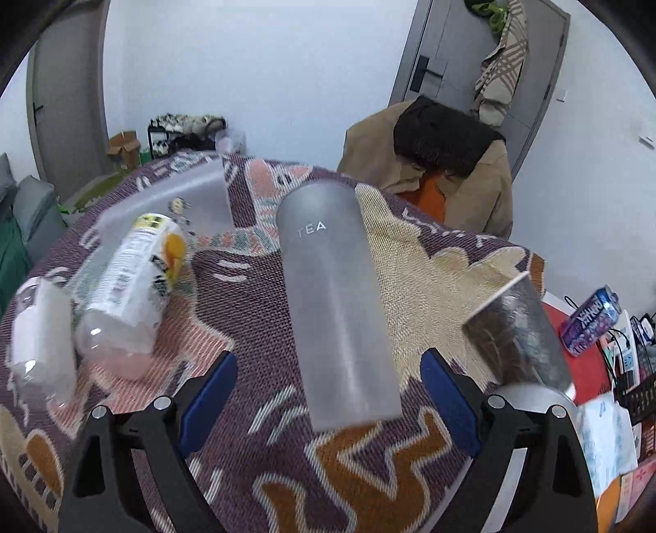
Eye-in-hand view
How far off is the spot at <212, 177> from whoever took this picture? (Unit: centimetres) 20.4 cm
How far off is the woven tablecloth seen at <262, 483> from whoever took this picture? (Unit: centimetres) 12.2 cm
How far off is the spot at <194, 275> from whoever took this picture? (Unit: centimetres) 22.1 cm
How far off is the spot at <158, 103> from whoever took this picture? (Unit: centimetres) 128.0 cm
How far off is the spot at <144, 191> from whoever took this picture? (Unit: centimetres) 19.9 cm
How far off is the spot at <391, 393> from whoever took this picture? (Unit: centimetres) 13.2 cm
